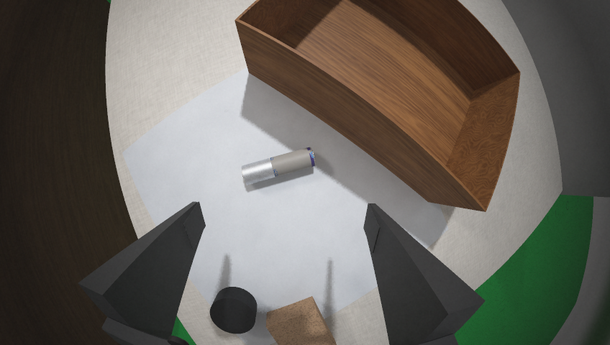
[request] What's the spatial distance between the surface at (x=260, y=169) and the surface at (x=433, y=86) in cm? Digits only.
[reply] 22.6
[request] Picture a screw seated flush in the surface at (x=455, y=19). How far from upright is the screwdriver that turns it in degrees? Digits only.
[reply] 90
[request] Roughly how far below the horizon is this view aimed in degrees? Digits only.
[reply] 83
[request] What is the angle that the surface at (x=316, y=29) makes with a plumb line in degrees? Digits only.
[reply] 90
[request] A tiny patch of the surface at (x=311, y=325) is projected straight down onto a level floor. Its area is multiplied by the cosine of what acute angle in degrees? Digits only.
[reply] 0
